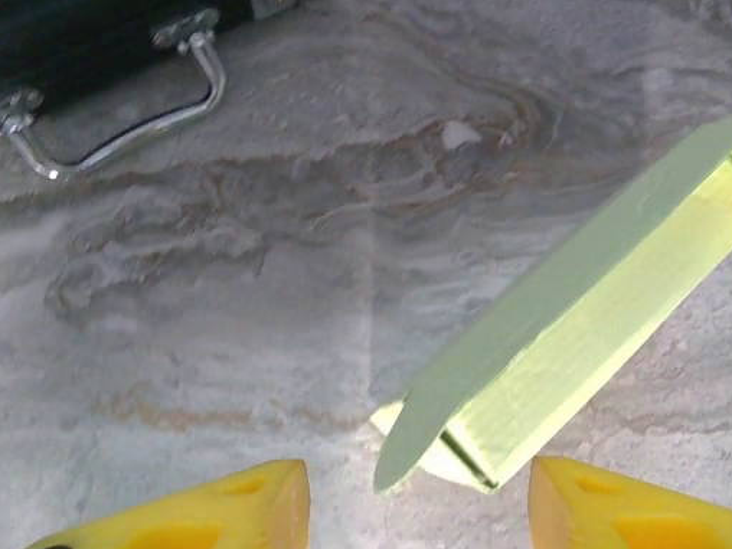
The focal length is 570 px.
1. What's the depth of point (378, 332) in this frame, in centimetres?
About 28.1 centimetres from the camera.
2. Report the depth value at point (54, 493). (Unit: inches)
The camera is 10.0 inches from point (54, 493).
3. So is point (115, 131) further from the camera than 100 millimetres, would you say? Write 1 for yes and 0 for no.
1
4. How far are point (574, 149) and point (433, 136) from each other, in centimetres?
It's about 8.2 centimetres.
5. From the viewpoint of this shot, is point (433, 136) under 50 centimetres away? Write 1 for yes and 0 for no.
1
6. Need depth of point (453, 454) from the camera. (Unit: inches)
Roughly 6.4 inches.
